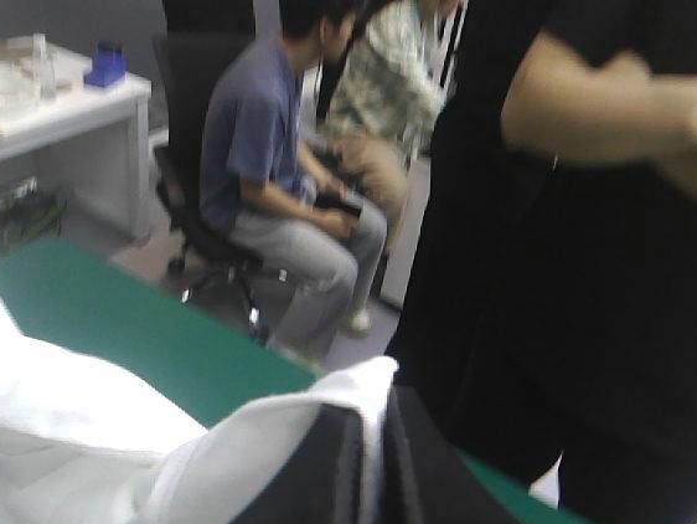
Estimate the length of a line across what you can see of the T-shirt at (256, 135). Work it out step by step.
Actual size ≈ 23.9 cm
Endpoints: (205, 135), (298, 135)
Size in pixels = 298 - 205 = 93 px
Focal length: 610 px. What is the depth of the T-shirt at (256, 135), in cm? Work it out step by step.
Distance from the camera = focal length * actual size / size in pixels = 610 * 23.9 / 93 = 156.8 cm
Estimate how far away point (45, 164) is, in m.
2.442
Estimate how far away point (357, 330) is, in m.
2.139
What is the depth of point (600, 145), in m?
0.571
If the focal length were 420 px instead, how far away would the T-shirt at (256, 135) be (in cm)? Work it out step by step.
Distance from the camera = focal length * actual size / size in pixels = 420 * 23.9 / 93 = 107.9 cm
